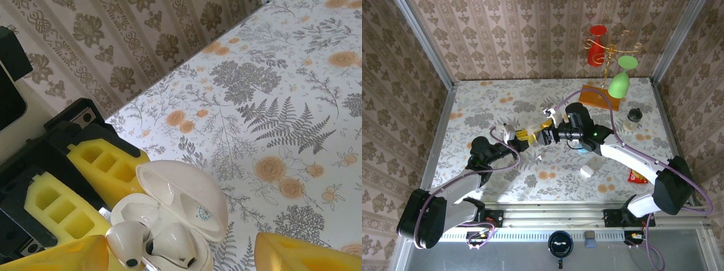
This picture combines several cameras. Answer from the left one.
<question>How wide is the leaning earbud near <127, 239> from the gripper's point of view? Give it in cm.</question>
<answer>1.4 cm</answer>
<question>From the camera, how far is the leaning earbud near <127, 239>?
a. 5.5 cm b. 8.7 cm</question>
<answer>b</answer>
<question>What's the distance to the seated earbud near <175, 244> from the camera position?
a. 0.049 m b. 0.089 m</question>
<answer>b</answer>
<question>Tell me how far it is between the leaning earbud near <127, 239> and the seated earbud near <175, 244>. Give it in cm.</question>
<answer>1.7 cm</answer>
